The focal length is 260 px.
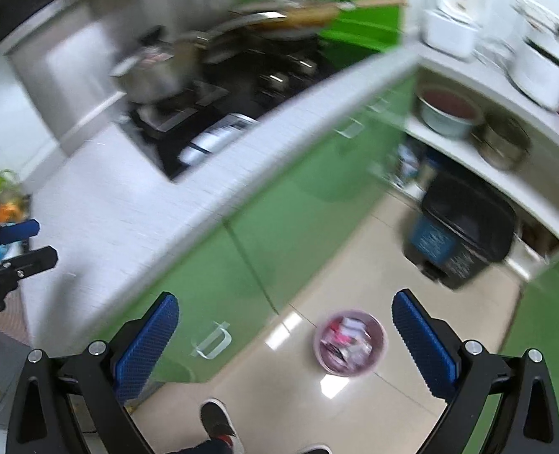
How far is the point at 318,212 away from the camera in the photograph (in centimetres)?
68.8

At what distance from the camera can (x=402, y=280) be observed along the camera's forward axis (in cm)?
103.1

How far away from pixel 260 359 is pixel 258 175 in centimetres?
81.5

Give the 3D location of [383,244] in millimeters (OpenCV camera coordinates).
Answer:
(486, 84, 1140)

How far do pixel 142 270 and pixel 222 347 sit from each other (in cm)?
40.6

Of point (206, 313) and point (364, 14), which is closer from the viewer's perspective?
point (206, 313)

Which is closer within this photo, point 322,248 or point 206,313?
point 206,313

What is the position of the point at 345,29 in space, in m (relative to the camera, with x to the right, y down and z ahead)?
(0.245, -0.745, 0.737)

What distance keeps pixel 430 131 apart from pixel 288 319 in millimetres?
999

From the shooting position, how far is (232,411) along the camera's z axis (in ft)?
2.687

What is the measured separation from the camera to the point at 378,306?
3.234 feet

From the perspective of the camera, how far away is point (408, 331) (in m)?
0.092

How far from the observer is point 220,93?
1.760 feet

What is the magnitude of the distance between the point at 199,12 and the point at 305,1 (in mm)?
338

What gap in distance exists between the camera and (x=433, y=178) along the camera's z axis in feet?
2.775

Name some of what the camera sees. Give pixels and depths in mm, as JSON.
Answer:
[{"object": "floor", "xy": [367, 402], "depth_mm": 776}]

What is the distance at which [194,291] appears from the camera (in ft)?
1.491
